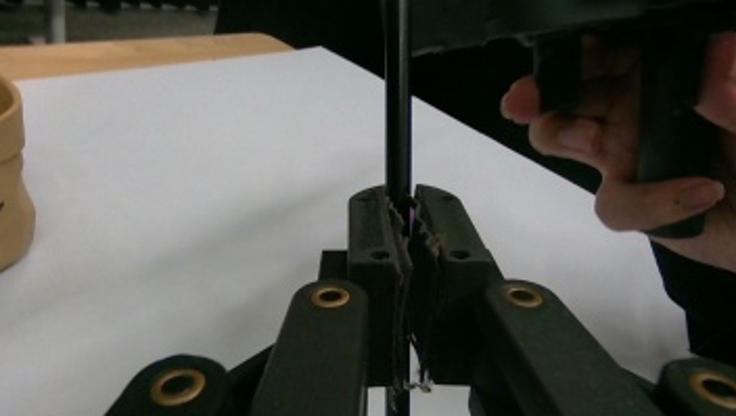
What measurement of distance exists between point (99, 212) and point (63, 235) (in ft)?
0.08

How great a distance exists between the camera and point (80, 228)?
9.23 inches

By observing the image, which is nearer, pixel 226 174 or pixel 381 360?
pixel 381 360

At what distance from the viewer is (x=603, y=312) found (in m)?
0.35

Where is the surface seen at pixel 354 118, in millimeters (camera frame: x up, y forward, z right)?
(93, 472, -14)

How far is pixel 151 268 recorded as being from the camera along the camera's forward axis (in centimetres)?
23.0

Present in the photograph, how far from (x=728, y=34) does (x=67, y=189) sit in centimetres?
30.8

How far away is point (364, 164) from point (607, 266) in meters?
0.23

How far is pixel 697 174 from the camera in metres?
0.17

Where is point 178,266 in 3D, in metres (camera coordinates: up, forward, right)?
(-0.031, 0.237, -0.100)

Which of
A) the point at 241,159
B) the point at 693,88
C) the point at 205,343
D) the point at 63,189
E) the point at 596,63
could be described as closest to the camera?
the point at 693,88

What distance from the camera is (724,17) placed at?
139mm

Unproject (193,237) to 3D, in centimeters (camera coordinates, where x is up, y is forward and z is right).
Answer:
(-1.7, 25.7, -10.0)

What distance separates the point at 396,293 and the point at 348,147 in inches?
13.57

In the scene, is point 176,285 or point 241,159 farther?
point 241,159

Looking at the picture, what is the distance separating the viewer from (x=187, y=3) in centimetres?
224.5

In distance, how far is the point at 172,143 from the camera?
0.33 meters

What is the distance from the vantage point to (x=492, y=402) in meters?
0.07

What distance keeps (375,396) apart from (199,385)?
0.17 metres

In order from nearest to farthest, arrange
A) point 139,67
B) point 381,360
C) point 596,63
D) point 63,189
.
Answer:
point 381,360, point 596,63, point 63,189, point 139,67

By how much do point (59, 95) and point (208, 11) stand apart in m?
2.38

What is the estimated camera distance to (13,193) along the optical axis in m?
0.19

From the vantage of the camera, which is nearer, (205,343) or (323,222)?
(205,343)
